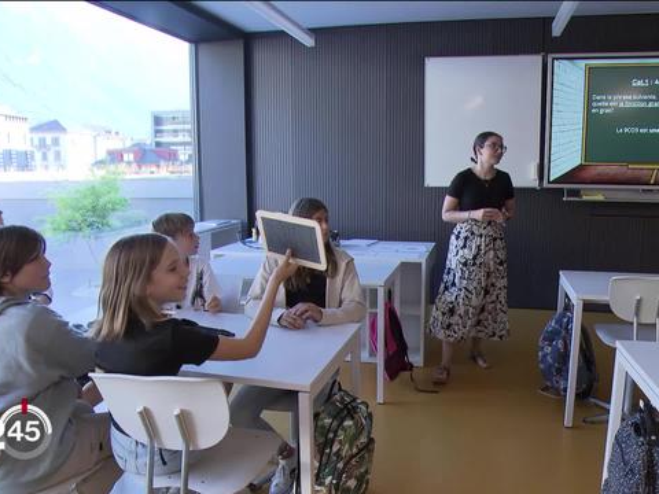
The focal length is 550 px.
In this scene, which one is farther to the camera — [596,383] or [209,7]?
[209,7]

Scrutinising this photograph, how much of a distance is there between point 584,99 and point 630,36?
539 millimetres

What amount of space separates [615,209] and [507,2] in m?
1.68

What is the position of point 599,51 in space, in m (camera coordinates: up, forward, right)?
(1.38, 3.81, 1.90)

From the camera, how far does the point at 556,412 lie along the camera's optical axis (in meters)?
2.59

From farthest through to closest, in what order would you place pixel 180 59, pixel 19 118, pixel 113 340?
1. pixel 180 59
2. pixel 19 118
3. pixel 113 340

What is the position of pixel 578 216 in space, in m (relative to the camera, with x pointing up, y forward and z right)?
(0.23, 4.05, 1.86)

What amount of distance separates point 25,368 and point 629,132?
3.91 meters

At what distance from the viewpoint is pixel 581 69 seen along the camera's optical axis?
3790 mm

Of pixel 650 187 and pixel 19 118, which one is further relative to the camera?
pixel 650 187

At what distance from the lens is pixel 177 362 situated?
1.32m

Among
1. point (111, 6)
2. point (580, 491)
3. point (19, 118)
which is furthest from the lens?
point (111, 6)

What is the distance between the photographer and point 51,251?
2.65 m

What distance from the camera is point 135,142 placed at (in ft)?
11.1

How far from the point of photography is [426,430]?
2438 millimetres

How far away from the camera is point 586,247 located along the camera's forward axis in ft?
13.3

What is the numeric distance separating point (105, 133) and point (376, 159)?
6.76 feet

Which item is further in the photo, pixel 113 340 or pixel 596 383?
pixel 596 383

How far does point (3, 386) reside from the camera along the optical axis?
1283 mm

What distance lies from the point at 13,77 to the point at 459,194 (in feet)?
6.70

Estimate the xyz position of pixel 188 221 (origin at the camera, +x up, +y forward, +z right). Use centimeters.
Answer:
(10, 216, -54)

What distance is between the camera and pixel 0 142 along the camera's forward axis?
225 centimetres

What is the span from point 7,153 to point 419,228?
286cm
